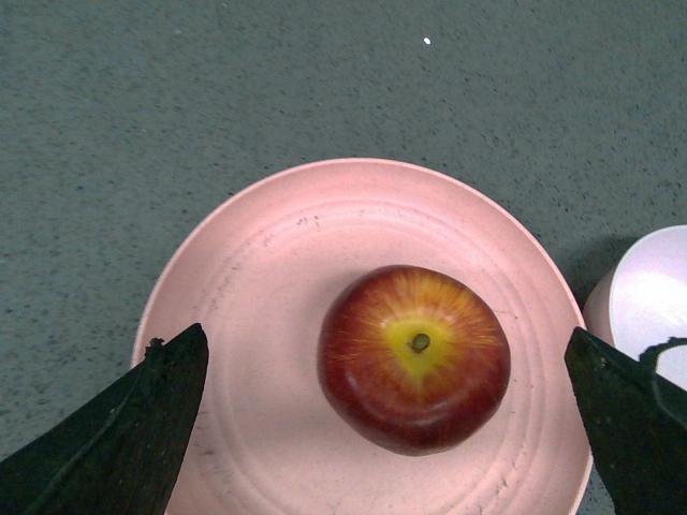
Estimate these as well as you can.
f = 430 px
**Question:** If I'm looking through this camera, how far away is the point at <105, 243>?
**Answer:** 24.9 centimeters.

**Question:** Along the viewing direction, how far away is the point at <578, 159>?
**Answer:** 30.3 centimeters.

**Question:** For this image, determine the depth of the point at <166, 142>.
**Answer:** 27.8 centimeters.

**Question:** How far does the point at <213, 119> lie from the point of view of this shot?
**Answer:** 28.8 centimeters.

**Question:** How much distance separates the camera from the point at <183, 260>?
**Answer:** 21.8 centimeters.

